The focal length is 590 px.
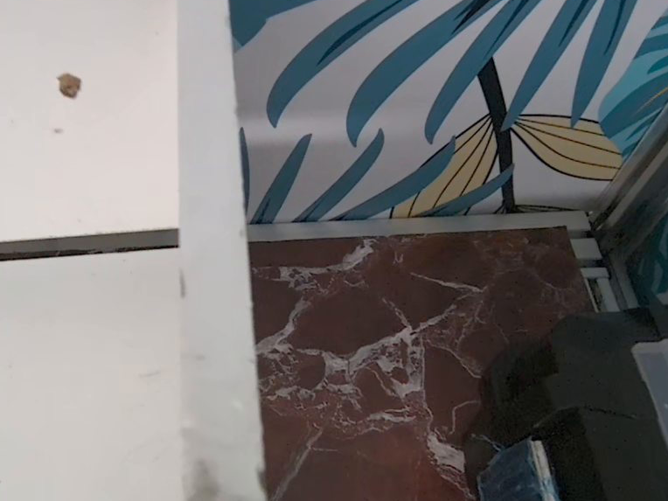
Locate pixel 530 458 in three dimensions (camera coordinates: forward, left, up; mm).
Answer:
(315, -97, -101)

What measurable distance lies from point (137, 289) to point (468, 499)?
320 millimetres

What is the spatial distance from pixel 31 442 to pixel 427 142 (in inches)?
15.94

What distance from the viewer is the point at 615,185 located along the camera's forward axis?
0.583 metres

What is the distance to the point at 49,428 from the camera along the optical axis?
0.177 meters

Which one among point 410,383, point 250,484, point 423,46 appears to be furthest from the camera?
point 410,383

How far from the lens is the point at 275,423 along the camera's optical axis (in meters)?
0.445

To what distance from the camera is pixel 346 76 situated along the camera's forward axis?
449 millimetres

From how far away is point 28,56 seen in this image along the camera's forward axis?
13.6 cm

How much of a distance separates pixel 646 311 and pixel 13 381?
0.294 meters

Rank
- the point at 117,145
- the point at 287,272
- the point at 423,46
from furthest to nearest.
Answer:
the point at 287,272, the point at 423,46, the point at 117,145

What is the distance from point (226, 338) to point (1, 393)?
0.143 meters

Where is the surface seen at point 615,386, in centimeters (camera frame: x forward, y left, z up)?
(29.5, -12.8, -6.1)

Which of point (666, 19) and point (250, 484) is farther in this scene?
point (666, 19)

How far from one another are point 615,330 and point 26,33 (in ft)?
0.944

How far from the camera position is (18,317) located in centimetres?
19.6

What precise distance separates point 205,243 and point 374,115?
1.336 feet

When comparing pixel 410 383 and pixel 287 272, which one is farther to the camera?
pixel 287 272

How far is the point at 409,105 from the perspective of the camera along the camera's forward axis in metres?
0.480

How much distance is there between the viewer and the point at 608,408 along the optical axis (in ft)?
0.954

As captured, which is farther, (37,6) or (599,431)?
(599,431)

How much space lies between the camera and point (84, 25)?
133 millimetres

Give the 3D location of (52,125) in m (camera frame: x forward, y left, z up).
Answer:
(0.152, 0.077, 0.031)
